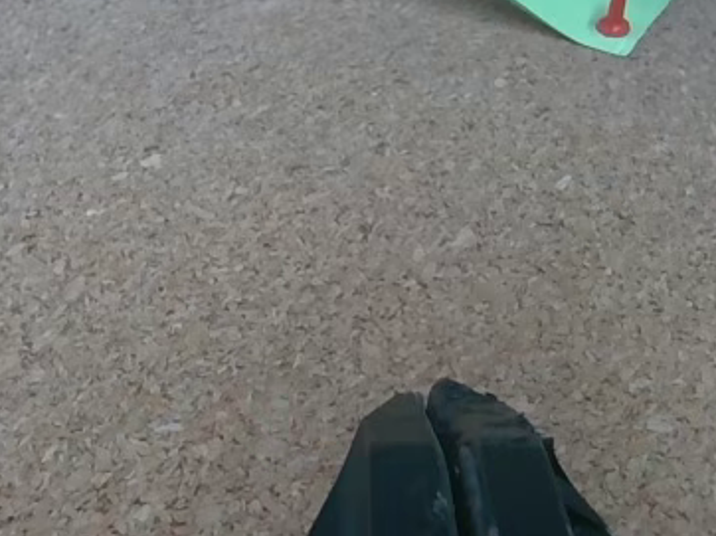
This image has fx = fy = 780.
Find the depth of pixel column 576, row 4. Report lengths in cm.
Approximately 20 cm
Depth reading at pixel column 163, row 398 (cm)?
Approximately 11 cm
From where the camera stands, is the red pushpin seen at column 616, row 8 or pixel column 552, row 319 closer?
Pixel column 552, row 319
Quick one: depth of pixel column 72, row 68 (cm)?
Approximately 18 cm
